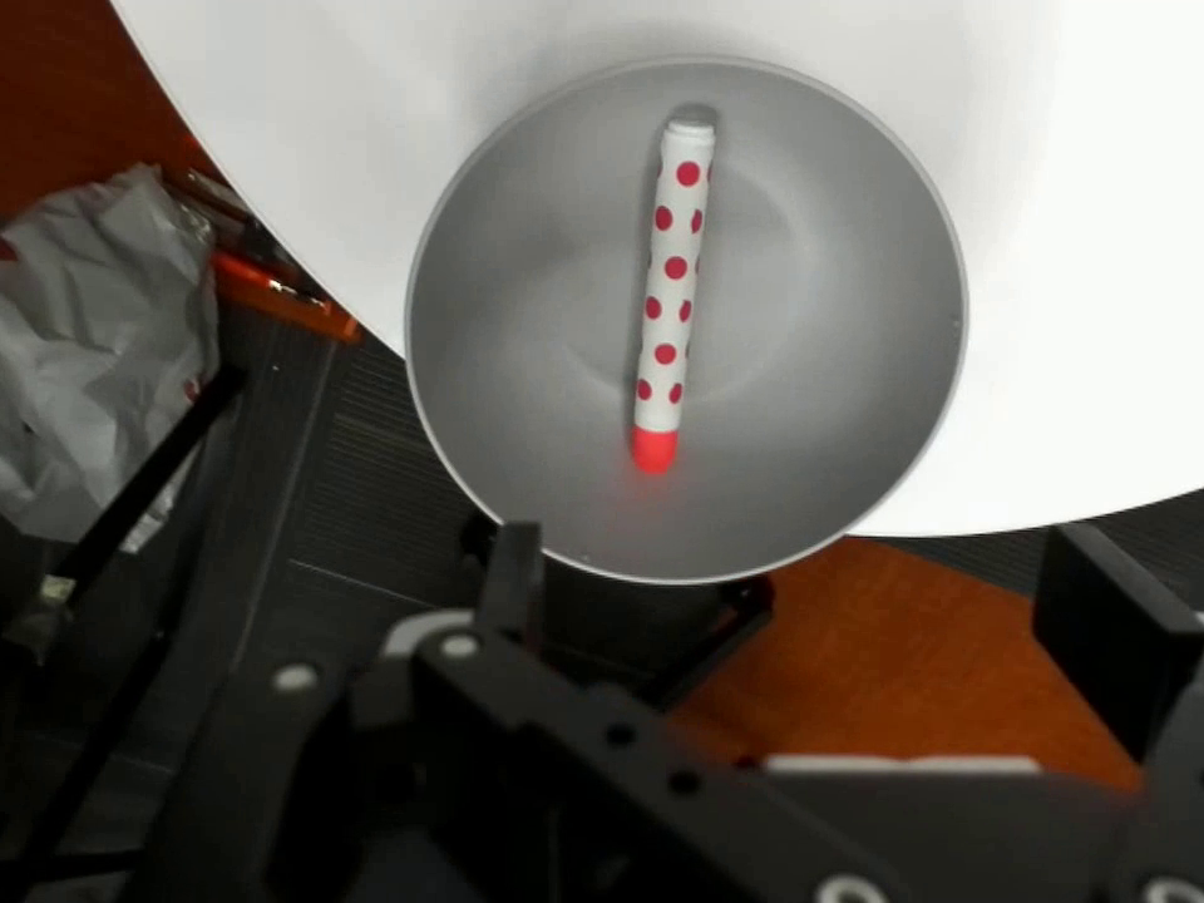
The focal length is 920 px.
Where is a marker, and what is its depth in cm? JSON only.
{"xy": [670, 295], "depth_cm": 30.3}
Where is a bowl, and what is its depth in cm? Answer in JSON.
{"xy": [844, 312], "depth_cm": 32.6}
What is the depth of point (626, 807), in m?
0.082
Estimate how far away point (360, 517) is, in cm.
125.8
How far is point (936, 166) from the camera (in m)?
0.316
